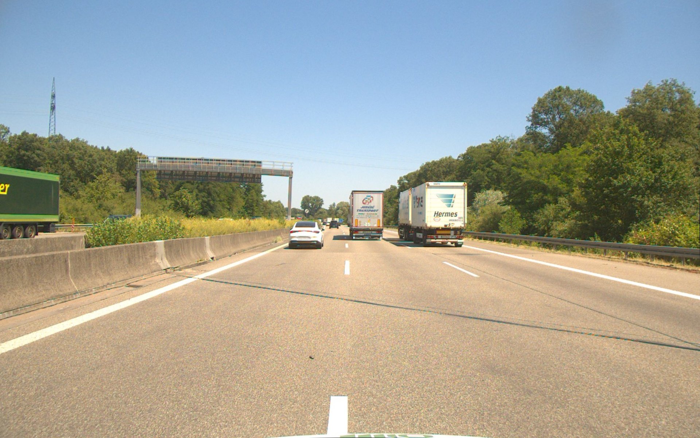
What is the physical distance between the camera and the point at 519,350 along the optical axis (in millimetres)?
7041

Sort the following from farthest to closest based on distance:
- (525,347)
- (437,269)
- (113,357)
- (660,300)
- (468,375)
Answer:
(437,269), (660,300), (525,347), (113,357), (468,375)

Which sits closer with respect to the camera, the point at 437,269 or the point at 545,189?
the point at 437,269

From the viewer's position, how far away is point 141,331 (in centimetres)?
782

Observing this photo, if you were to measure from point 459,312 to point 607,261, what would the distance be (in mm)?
13645

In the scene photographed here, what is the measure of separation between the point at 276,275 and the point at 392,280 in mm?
3319

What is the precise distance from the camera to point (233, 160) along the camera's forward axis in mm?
75939

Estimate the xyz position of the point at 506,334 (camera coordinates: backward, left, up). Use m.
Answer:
(-7.88, -2.02, -1.52)

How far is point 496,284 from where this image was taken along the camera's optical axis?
14.3 meters

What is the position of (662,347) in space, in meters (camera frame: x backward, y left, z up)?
(-7.18, -3.74, -1.53)

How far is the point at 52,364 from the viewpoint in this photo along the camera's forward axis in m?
6.19

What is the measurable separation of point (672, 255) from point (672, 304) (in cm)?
1496

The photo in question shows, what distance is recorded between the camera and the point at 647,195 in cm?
3267

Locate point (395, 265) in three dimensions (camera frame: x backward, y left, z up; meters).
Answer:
(-19.87, -1.32, -1.61)

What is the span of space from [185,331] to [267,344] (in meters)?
1.45

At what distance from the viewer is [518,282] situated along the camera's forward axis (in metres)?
15.0

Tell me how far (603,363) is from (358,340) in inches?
114

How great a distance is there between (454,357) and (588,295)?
22.9 feet

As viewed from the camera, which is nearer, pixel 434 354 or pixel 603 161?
pixel 434 354

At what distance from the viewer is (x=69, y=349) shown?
6.91 meters

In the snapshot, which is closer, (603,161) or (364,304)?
(364,304)

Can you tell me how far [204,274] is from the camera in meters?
16.1

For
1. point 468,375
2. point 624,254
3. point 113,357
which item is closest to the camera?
point 468,375
